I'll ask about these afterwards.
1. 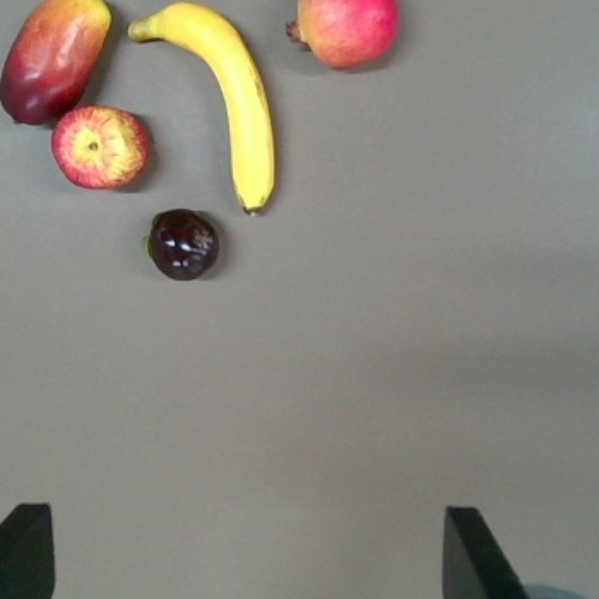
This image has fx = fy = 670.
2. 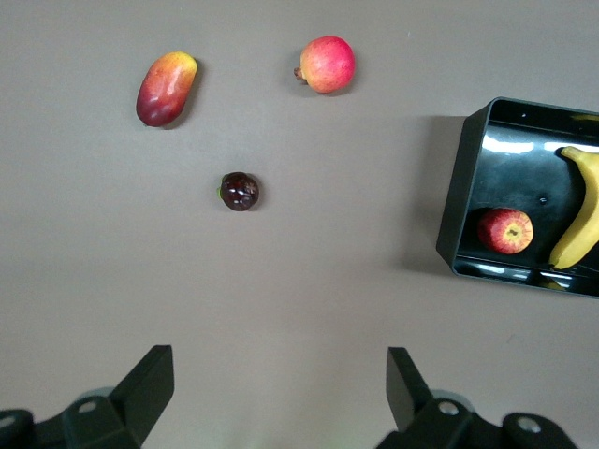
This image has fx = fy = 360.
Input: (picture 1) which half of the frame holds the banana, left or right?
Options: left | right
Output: left
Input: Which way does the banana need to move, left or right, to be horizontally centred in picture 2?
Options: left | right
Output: left
